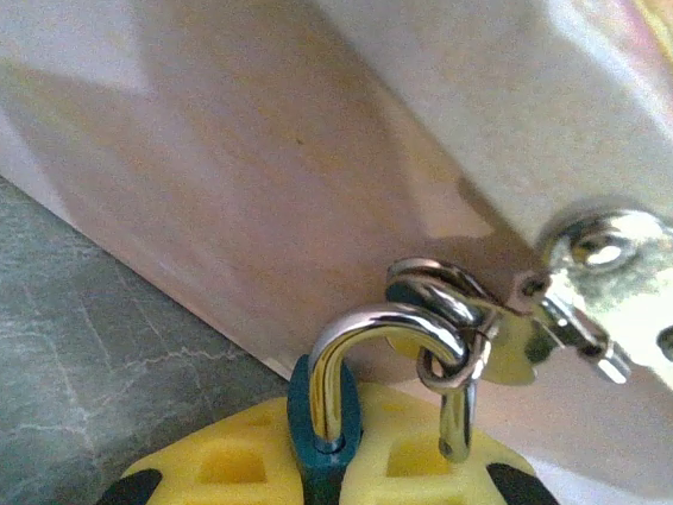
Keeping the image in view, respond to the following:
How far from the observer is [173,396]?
0.295ft

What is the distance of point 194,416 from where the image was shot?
0.092m

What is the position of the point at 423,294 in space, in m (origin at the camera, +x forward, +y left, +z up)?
(0.067, -0.012, -0.006)

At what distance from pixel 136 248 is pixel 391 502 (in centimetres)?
6.2

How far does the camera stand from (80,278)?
0.086m

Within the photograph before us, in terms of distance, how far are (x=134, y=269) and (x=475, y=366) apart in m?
0.066

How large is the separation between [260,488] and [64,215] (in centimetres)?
6.1

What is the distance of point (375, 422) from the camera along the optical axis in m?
0.081

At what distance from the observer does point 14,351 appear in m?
0.076

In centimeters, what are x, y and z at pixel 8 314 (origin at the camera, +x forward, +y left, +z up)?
(7.7, 5.6, -1.1)

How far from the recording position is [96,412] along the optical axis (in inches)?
3.19

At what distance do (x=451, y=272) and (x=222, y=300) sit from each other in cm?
4.6

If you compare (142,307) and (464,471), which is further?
(142,307)

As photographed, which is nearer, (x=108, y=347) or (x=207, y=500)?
(x=207, y=500)

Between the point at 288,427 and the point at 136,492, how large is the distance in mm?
26

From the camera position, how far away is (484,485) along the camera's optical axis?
0.211 feet

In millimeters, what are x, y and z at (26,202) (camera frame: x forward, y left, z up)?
(84, 58, 9)

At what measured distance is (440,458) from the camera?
75 millimetres

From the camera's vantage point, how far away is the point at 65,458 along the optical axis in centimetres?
7.6

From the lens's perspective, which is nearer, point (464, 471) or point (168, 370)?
point (464, 471)

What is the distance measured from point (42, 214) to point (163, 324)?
3.1 cm
